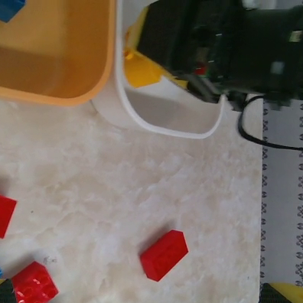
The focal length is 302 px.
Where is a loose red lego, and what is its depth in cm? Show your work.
Position in the image: (163, 255)
Opposite edges: (144, 272), (183, 234)
Size in the image = sqrt((183 - 144)**2 + (272 - 234)**2) = 54 px
True size ~ 6.8 cm
Depth = focal length * true size / size in the image = 302 * 6.8 / 54 = 38.0 cm
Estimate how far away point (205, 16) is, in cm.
19.4
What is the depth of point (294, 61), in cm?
18.8
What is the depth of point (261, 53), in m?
0.198
